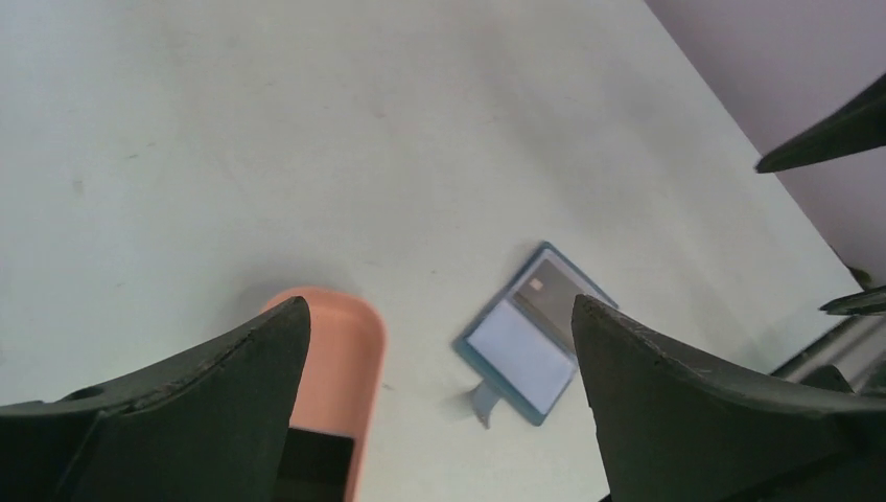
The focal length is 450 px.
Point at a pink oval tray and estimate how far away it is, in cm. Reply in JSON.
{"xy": [349, 334], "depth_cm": 39.1}
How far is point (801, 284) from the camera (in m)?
0.55
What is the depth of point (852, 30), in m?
0.55
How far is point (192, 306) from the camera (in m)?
0.37
